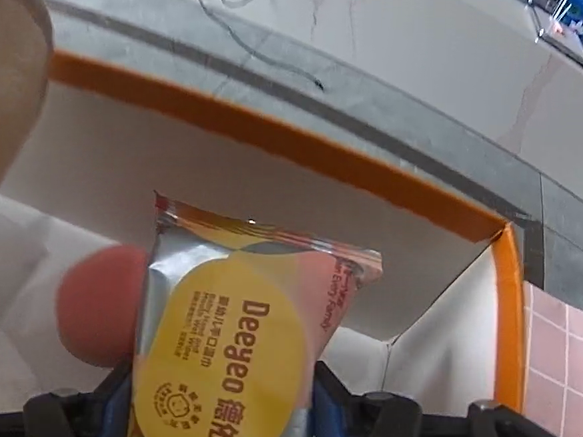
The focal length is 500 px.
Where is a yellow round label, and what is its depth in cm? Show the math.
Pixel: (218, 381)
Edges: (156, 331), (294, 407)
Span in pixels = sqrt((294 - 156)^2 + (407 - 331)^2) = 158 px
Physical span ≈ 4.3 cm
Depth = focal length * physical span / span in pixels = 500 * 4.3 / 158 = 13.6 cm
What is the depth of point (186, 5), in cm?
118.9
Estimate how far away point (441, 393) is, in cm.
18.3
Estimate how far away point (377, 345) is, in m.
0.254
